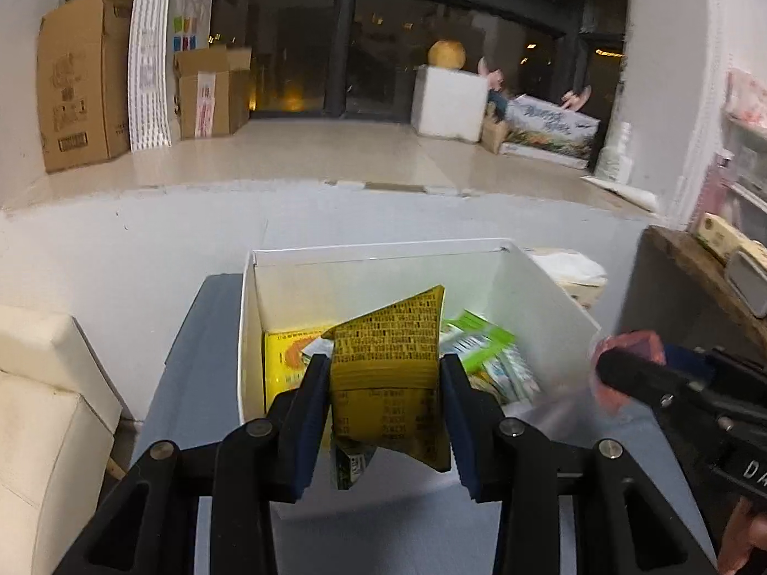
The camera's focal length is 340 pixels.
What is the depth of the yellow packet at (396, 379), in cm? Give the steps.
Actual span ≈ 3.7 cm
Opposite edges: (330, 382), (437, 378)
Span in the image = √((437 − 330)² + (382 − 378)²) = 107 px
Depth = focal length × actual span / span in the image = 340 × 3.7 / 107 = 11.8 cm
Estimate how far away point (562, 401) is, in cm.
20.5
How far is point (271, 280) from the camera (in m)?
0.322
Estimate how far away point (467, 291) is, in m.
0.404
